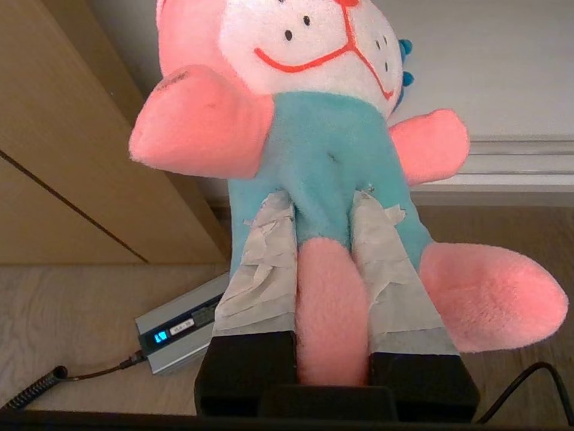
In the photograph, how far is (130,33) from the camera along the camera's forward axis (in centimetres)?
40.4

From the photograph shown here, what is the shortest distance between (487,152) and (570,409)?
45.4 centimetres

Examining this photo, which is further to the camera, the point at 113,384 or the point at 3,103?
the point at 113,384

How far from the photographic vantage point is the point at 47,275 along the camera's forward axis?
794mm

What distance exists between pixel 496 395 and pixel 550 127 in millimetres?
505

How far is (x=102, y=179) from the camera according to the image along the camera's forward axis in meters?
0.456

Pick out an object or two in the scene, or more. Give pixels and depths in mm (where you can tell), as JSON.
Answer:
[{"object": "flat grey metal box", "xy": [177, 331], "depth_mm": 673}, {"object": "coiled black cable", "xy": [40, 384]}, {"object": "pink plush toy", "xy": [326, 137]}]

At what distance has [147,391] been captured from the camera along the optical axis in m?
0.686

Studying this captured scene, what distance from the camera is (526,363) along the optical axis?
2.179ft

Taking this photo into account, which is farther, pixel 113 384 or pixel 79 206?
pixel 113 384

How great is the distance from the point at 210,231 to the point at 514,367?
1.842ft

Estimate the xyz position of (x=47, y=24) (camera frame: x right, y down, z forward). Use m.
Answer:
(-0.166, -0.132, 0.266)

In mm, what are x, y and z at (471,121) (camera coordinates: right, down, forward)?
(354, -182, 757)

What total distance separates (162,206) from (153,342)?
0.920 feet

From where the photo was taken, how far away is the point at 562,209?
773 millimetres

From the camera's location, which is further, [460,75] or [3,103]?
[460,75]

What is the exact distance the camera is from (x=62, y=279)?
0.789m

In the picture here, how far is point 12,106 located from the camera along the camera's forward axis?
34.2 cm
